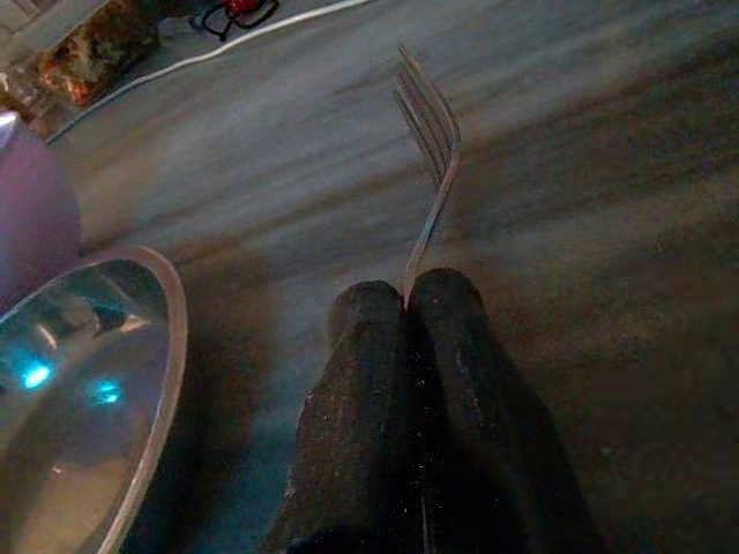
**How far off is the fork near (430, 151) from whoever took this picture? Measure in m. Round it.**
About 0.15m from the camera.

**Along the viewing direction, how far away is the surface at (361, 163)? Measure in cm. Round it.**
The camera is 17cm from the surface at (361, 163).

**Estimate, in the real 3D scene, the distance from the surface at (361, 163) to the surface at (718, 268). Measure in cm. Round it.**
approx 11cm

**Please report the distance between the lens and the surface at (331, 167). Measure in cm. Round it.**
That's 18cm.

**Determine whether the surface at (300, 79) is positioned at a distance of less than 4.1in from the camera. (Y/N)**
N

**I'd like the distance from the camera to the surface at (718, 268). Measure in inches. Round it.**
About 4in.

